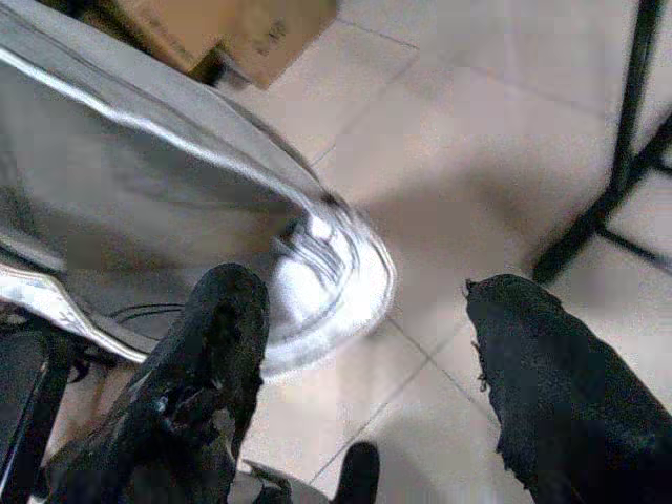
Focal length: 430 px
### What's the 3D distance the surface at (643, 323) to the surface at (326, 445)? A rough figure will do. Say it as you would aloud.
fifty-five centimetres

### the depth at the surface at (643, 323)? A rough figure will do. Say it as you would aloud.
sixty-one centimetres

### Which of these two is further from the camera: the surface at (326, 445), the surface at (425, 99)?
the surface at (425, 99)

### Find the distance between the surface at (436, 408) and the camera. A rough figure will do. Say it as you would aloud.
seventy-one centimetres

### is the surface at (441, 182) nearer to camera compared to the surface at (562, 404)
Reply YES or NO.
NO

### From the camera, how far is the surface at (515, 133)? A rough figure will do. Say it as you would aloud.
eighty-four centimetres

